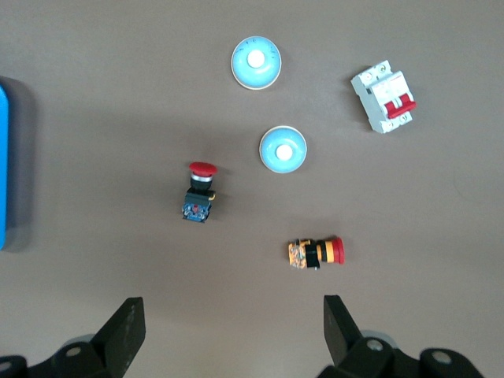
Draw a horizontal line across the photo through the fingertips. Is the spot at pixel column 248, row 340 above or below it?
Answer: Below.
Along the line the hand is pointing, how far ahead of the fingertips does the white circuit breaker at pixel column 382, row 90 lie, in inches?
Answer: 7.5 inches.
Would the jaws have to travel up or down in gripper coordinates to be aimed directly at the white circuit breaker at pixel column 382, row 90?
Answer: Up.
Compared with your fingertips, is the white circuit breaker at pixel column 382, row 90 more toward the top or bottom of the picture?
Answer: Top.
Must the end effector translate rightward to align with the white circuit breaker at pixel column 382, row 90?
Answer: Yes.
